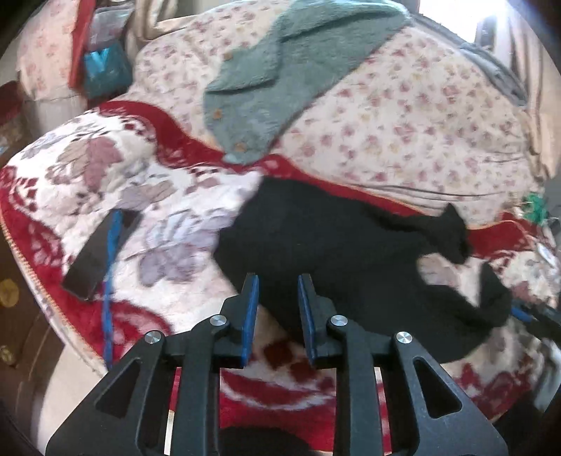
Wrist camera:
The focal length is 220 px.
(1) Where in the image do you see a floral quilt, and how far from the camera (in m)? Not visible? Then just say 'None'.
Solution: (403, 122), 0.44 m
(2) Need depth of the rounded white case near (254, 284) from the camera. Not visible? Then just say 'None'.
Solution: None
